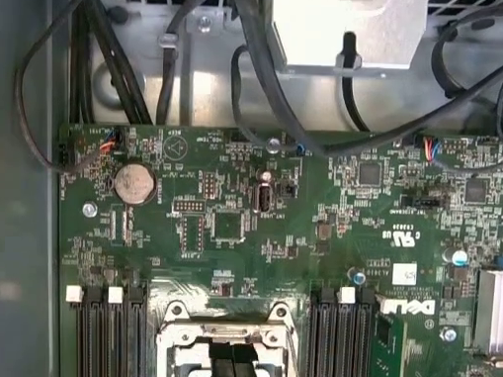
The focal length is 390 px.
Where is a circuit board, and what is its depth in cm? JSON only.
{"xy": [220, 225], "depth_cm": 20.9}
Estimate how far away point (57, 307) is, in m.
0.21
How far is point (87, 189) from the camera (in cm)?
20.6
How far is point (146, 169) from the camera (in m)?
0.20
